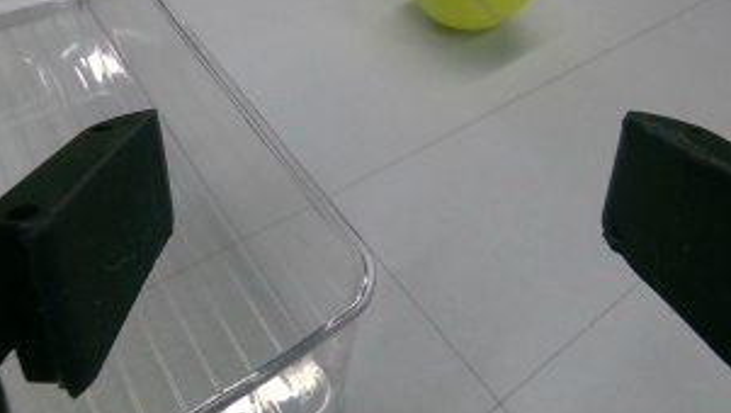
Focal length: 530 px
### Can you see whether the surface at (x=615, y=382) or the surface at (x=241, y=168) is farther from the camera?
surface at (x=241, y=168)

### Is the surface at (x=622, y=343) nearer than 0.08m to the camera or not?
Nope

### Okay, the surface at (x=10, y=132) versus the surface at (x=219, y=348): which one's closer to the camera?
surface at (x=219, y=348)

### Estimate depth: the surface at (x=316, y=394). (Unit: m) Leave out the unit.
0.156

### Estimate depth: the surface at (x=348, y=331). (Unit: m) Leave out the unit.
0.168

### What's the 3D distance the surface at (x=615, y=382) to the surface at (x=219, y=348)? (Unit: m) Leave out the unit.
0.123

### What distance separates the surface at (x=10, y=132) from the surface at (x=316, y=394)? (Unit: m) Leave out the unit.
0.161

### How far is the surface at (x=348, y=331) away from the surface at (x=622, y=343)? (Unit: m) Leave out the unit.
0.090

